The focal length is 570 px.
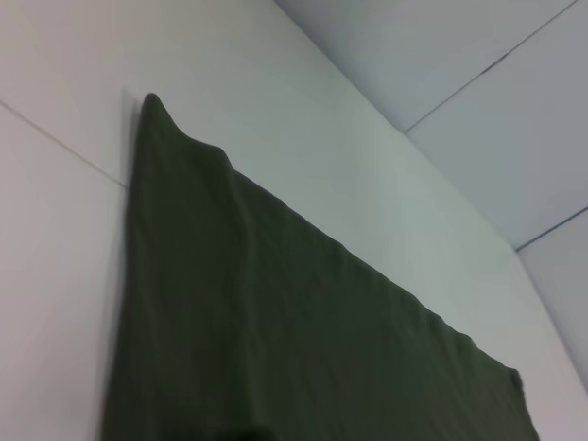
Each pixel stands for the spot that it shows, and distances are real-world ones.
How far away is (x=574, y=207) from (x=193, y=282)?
95.4cm

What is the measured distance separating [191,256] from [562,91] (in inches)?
31.45

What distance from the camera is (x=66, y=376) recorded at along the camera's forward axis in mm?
213

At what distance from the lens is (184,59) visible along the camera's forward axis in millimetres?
458

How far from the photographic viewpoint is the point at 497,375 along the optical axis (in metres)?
0.59

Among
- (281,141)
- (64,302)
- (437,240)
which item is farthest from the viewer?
(437,240)

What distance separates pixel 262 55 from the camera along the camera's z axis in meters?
0.62

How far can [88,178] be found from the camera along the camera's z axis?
0.29 meters

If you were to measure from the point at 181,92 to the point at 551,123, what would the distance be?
72.9 cm

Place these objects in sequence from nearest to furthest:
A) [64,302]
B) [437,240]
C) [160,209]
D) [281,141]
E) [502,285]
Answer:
[64,302], [160,209], [281,141], [437,240], [502,285]

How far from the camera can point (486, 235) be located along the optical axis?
1.00 meters

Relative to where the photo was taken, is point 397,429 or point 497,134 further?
point 497,134

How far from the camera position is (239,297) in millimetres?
315

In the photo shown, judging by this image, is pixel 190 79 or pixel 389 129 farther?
pixel 389 129

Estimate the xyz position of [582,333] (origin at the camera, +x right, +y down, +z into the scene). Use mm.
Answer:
(479, 188, 968)

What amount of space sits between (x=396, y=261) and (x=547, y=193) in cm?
59.2

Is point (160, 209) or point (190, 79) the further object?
point (190, 79)

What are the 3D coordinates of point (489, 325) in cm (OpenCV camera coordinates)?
(23.3, 12.5, 69.4)

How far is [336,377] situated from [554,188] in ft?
2.69

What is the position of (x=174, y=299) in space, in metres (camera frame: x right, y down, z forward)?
(-0.057, 0.038, 0.277)

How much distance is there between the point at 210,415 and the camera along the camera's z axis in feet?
0.82

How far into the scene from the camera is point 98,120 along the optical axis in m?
0.32

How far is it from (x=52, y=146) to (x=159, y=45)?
0.18 m
